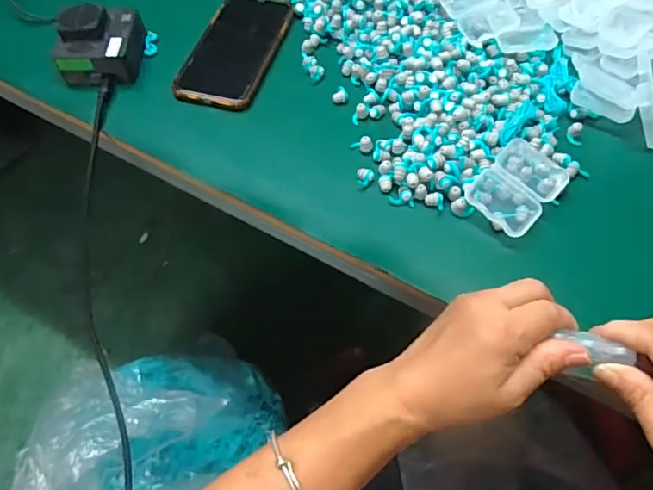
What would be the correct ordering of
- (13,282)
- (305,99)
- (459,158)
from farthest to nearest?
(13,282)
(305,99)
(459,158)

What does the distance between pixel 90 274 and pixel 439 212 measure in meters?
0.892

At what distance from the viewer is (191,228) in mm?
1197

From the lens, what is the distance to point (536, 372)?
11.47 inches

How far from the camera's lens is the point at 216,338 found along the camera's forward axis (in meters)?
1.046

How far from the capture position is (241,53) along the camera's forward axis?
0.504 meters

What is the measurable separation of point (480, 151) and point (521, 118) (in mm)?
56

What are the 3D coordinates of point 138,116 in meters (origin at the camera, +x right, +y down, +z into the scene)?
(-0.177, -0.121, 0.474)

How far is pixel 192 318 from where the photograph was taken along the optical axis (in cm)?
118.6

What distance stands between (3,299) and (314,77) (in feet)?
3.775

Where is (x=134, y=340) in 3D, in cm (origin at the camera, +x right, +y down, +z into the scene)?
(-42.6, 21.2, 112.4)

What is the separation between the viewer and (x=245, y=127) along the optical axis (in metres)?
0.471

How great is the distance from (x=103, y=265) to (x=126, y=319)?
0.425 feet

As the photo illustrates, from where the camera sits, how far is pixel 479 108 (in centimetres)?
43.8

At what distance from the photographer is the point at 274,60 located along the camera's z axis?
1.649ft

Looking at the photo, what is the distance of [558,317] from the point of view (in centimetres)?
30.0

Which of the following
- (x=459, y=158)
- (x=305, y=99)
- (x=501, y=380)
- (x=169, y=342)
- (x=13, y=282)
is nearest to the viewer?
(x=501, y=380)

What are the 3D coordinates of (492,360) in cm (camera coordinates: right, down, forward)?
(9.4, 6.5, 28.3)

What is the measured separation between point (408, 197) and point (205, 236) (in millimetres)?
869

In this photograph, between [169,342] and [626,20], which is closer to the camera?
[626,20]

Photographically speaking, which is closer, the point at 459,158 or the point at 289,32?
the point at 459,158

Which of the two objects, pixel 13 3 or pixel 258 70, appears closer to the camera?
pixel 258 70

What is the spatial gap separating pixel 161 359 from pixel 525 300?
745mm
